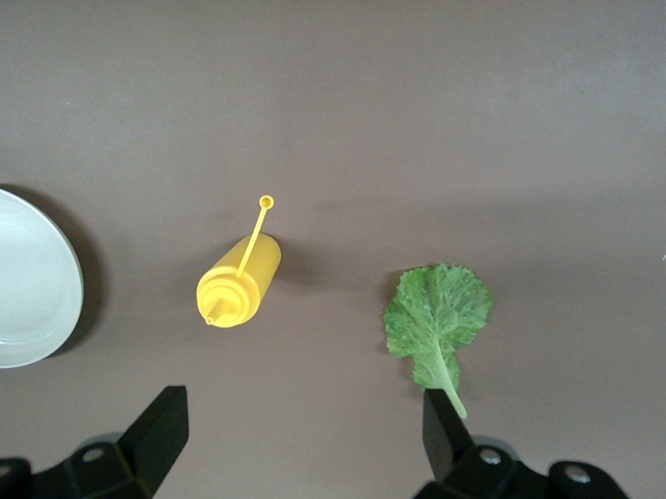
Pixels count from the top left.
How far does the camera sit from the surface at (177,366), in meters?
Looks like 0.463 meters.
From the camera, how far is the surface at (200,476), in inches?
Estimated at 19.6 inches.
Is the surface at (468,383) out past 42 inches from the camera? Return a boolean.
False
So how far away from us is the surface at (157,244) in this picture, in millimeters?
Somewhere near 430 millimeters.
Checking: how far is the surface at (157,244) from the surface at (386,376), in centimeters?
The distance is about 29.7 centimeters.
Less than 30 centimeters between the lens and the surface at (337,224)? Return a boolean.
False
